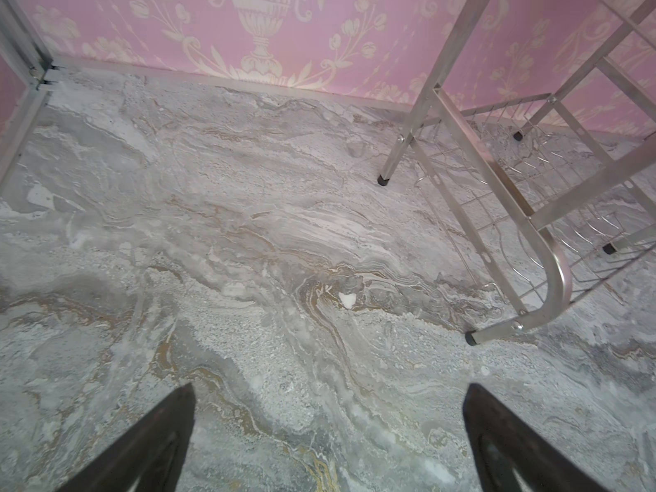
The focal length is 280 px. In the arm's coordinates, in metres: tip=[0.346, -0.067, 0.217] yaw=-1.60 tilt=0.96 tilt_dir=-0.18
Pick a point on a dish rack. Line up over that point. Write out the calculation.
Dish rack: at (468, 150)
Spot straight below the gripper: (283, 398)
Gap right in the image ≈ 0.149 m
Gap up in the image ≈ 0.191 m
Image right, in the arm's axes = (cos(yaw), sin(yaw)) = (cos(-1.60), sin(-1.60)) = (-0.029, -1.000)
Image up, in the arm's axes = (-sin(yaw), cos(yaw)) = (1.000, -0.029)
Move = gap right × image right + gap up × image up = 0.149 × (-0.029, -1.000) + 0.191 × (1.000, -0.029) = (0.187, -0.155) m
New position = tip + move = (0.346, -0.067) + (0.187, -0.155) = (0.533, -0.222) m
Length of the move = √(0.187² + (-0.155)²) = 0.243 m
Lined up before the move (within 0.02 m)? 0.243 ≥ 0.02, so no
